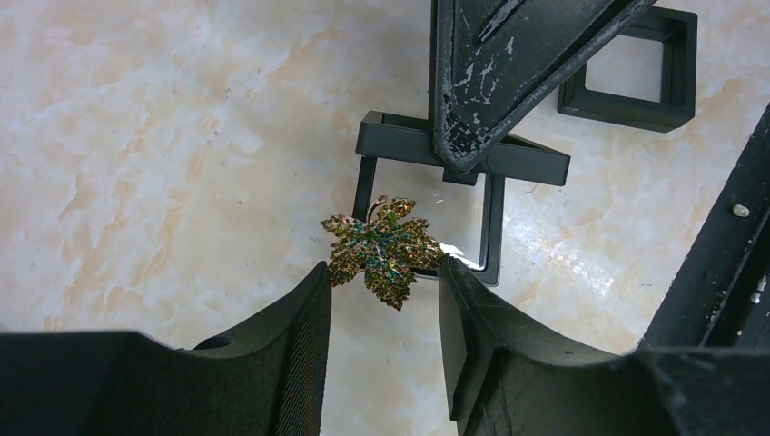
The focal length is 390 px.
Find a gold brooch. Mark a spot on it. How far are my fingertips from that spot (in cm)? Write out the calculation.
Where the fingertips would meet: at (391, 269), depth ≈ 14.9 cm
Gold brooch: at (380, 247), depth ≈ 14.2 cm
Ahead = object depth − fingertip depth = 14.2 − 14.9 = -0.7 cm
Right of the fingertips ≈ -0.4 cm
Down from the fingertips ≈ -0.9 cm
Total distance = √(ahead² + right² + down²) = √((-0.7)² + (-0.4)² + (-0.9)²) = 1.2 cm
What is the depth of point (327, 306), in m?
0.129
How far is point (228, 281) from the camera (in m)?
0.214
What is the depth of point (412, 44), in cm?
24.5
